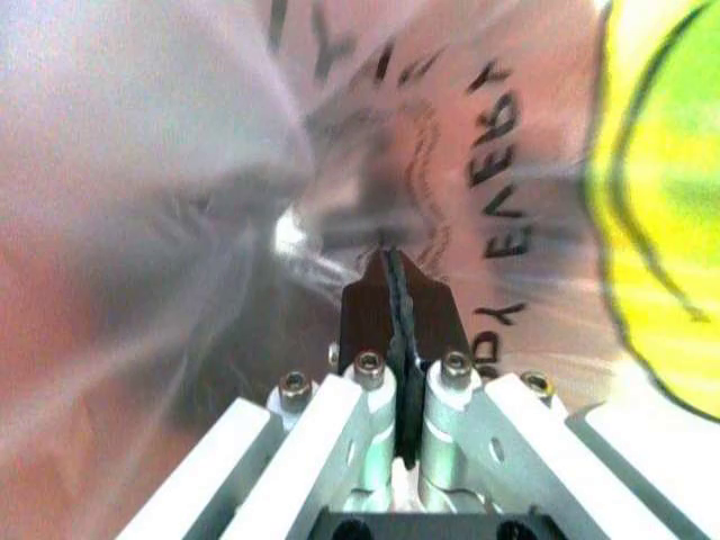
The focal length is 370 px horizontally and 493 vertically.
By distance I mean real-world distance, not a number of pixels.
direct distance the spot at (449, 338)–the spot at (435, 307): 1.1 centimetres
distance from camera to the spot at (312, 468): 6.4 centimetres
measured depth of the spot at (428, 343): 9.9 centimetres
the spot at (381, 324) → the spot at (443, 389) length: 2.6 centimetres
